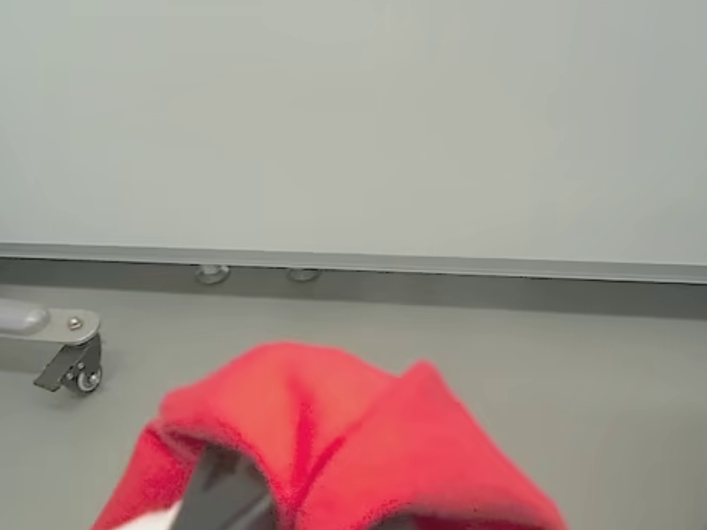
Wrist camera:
Depth of the surface at [158, 167] from the viewer (millimetres)?
Answer:
718 mm
The surface at [271, 37]: less than 1000 mm from camera? (yes/no)
Answer:
yes
For this image, determine the depth of the surface at [339, 240]. Use millimetres.
Answer:
737 mm
Check whether the distance from the camera to the surface at [28, 354] exceeds 410 mm. (yes/no)
Answer:
yes
Under 600 mm from the camera, the surface at [361, 290]? (yes/no)
Answer:
no
How far does the camera sit from the surface at [271, 451] (millimetres)?
Answer:
84 mm
